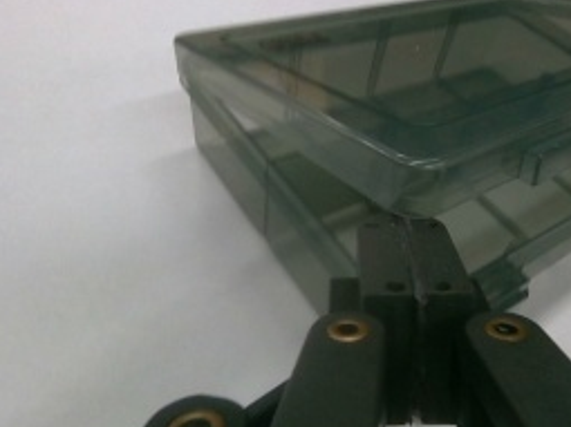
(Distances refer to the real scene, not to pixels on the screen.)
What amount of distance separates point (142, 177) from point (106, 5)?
14.7 centimetres

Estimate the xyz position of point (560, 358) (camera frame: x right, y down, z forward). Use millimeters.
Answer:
(36, 19, 59)

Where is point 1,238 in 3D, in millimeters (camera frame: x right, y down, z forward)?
(-94, 8, 176)

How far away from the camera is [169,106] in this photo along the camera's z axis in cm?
23.4

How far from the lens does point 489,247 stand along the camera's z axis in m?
0.188

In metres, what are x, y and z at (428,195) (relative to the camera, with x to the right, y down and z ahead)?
(0.027, -0.003, 0.087)

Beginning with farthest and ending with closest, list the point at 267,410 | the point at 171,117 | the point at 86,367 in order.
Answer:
1. the point at 171,117
2. the point at 86,367
3. the point at 267,410

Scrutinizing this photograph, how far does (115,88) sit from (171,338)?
0.136 meters

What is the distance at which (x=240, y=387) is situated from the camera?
144mm

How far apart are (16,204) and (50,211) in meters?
0.012

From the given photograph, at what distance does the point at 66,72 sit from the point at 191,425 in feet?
0.740

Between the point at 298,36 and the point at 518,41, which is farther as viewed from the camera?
the point at 518,41

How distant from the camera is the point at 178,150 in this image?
8.37 inches

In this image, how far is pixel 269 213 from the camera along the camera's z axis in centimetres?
16.5

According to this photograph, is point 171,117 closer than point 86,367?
No

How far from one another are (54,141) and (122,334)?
0.097m

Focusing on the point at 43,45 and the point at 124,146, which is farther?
the point at 43,45

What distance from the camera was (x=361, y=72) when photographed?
228 mm

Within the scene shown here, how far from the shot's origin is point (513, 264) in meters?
0.125

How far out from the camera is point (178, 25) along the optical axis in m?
0.285

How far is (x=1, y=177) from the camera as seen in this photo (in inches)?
7.66

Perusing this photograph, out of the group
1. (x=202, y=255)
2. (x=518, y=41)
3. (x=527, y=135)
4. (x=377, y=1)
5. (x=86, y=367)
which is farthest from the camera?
(x=377, y=1)

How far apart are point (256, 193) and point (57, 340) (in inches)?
2.93
